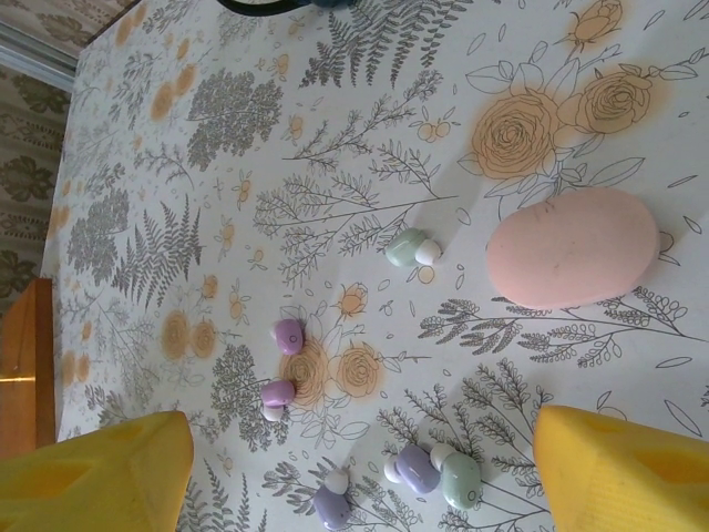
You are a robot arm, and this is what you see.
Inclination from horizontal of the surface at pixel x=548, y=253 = 9°
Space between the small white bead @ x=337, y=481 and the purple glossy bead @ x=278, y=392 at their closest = 5 cm
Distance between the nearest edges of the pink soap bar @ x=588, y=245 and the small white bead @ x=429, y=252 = 3 cm
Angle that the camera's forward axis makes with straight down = 39°
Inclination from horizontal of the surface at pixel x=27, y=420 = 1°
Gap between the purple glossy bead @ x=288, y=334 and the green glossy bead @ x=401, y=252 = 7 cm
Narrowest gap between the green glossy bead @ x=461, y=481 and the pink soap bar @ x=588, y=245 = 7 cm
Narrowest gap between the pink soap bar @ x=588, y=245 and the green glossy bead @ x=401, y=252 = 4 cm
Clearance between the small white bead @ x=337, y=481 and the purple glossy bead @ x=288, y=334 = 7 cm
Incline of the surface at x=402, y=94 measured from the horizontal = 0°
